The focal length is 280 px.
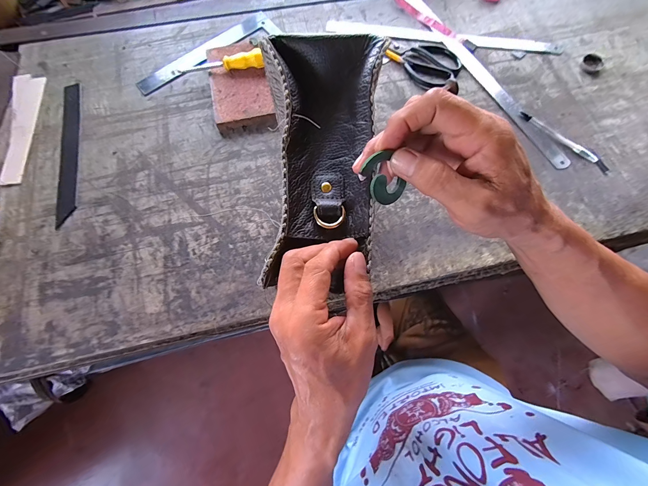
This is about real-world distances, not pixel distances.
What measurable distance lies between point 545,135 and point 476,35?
26.1cm

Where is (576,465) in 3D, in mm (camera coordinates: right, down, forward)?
(202, 178, 227)

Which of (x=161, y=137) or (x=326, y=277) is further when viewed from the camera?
(x=161, y=137)

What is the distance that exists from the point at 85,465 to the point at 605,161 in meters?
1.907

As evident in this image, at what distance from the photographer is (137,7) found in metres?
0.643

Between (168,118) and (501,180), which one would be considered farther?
(168,118)

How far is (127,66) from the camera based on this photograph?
1.936ft

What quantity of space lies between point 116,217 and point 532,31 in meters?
0.900

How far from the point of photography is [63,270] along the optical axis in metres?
0.462

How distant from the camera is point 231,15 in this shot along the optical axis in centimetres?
61.9

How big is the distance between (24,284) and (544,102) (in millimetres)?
983

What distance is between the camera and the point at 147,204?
493 mm

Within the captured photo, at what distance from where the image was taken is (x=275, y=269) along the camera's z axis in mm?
210

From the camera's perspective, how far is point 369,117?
220mm

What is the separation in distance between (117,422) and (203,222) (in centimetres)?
123.1

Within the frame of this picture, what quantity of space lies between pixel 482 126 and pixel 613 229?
0.489 m

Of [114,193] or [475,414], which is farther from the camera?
[114,193]

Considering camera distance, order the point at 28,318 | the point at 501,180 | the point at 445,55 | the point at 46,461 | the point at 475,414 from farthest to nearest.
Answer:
the point at 46,461
the point at 445,55
the point at 28,318
the point at 475,414
the point at 501,180

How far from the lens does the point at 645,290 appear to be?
0.229m

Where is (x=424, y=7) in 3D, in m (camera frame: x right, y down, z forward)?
(0.219, -0.514, 0.621)

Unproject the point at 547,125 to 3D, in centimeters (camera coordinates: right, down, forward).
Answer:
(40.8, -21.5, 51.9)

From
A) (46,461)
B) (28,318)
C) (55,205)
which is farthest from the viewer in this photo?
(46,461)

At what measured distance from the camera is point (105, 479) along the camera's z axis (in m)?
1.133
